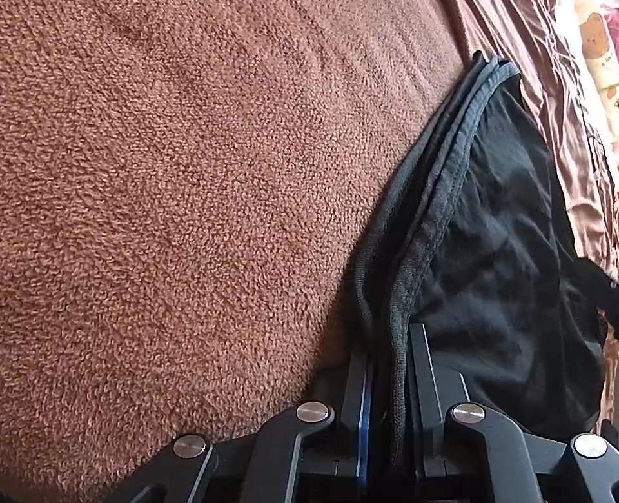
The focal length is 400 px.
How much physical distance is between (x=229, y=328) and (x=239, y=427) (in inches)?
0.94

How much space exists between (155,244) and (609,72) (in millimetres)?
1914

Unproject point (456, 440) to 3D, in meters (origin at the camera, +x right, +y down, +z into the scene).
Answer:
(0.028, 0.039, 0.070)

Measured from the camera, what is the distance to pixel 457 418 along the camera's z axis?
72 millimetres

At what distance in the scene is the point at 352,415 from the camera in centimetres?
8.1

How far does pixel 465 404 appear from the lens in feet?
0.249

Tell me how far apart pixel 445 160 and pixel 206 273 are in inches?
4.86

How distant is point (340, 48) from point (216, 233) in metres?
0.094

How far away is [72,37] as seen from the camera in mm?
66

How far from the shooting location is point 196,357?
0.272ft

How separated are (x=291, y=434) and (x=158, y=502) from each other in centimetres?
3.1

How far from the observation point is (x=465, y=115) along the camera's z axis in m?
0.194

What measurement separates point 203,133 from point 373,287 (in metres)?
0.069

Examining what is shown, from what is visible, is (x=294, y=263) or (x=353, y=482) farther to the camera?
(x=294, y=263)

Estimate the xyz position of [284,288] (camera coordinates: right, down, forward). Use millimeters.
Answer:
(-7, 10, 105)

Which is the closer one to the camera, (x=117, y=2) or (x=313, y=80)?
(x=117, y=2)

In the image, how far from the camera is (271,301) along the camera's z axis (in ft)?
0.332

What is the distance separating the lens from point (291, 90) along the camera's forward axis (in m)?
0.116

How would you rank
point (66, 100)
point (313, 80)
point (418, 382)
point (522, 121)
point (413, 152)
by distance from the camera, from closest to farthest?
1. point (66, 100)
2. point (418, 382)
3. point (313, 80)
4. point (413, 152)
5. point (522, 121)

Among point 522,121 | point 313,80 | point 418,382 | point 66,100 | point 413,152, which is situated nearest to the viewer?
point 66,100

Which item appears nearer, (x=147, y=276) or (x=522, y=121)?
(x=147, y=276)

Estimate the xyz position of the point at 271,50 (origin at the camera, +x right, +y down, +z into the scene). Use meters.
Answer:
(-0.014, -0.061, 0.111)

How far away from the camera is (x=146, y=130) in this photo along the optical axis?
0.080 m
